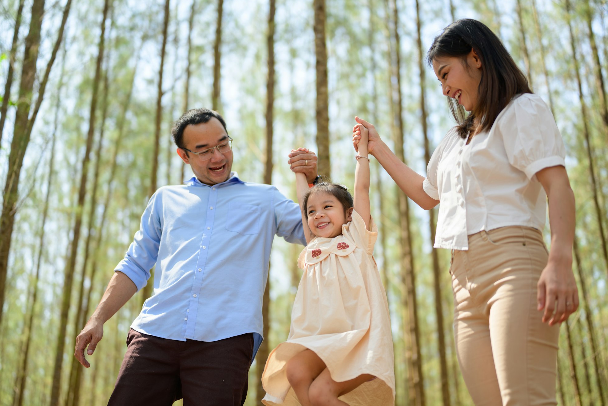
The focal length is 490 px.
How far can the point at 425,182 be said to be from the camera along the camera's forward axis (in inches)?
74.9

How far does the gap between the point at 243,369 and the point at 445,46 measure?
141 cm

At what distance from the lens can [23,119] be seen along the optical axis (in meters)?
4.40

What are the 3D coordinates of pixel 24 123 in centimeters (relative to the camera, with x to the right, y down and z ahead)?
(-249, -70, 439)

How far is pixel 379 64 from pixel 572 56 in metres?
4.73

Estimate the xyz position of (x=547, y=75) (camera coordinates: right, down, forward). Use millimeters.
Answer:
(3759, -1958, 7599)

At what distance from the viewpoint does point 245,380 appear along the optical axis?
1.95 metres

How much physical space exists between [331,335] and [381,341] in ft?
0.59

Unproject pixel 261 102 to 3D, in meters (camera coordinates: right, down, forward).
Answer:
(-0.85, -2.04, 9.99)

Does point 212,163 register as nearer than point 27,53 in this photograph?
Yes

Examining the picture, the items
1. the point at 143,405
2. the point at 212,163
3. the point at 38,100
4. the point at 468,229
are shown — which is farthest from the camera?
the point at 38,100

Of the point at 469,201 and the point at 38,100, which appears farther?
the point at 38,100

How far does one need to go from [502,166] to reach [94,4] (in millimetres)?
9265

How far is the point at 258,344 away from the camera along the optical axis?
2.08m

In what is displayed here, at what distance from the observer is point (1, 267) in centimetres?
433

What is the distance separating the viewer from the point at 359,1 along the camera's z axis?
10.7m

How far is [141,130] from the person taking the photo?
1135 cm

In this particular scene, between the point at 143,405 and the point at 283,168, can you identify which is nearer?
the point at 143,405

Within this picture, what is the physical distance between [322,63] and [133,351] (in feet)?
9.98

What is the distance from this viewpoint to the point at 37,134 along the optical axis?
6.34 metres

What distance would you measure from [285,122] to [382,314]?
9709 millimetres

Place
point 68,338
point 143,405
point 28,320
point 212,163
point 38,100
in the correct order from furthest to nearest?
point 68,338 > point 28,320 > point 38,100 > point 212,163 > point 143,405

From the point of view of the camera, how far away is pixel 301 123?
11213 millimetres
